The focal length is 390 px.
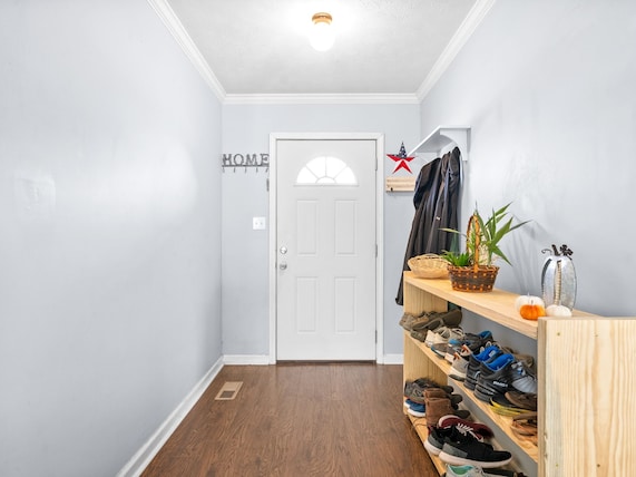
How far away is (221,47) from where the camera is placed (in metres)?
2.58

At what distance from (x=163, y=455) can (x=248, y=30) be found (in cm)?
241

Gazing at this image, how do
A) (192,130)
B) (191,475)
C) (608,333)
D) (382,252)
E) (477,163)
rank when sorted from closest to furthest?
(608,333) → (191,475) → (477,163) → (192,130) → (382,252)

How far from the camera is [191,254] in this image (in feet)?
8.57

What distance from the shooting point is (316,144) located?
3.42 meters

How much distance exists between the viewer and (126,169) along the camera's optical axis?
1744mm

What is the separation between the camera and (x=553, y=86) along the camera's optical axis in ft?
4.78

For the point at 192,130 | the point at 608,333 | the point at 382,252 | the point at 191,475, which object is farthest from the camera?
the point at 382,252

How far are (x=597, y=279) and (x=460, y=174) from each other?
128 centimetres

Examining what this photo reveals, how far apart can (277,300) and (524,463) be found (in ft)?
7.23

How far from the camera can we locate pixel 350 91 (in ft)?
10.9

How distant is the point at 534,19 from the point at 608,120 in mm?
693

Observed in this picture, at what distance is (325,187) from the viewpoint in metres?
3.41

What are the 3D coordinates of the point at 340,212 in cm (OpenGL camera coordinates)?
(20, 23, -341)

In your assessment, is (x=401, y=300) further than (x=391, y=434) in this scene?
Yes

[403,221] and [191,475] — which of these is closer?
[191,475]

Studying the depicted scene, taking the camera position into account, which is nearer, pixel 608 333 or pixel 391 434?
pixel 608 333

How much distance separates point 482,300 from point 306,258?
2130 mm

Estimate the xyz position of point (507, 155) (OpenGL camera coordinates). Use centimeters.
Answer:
(89, 39, -182)

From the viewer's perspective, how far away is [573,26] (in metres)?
1.34

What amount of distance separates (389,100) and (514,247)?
6.81 feet

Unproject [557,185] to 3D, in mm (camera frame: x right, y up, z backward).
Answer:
(881, 195, -1422)

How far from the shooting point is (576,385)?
96cm
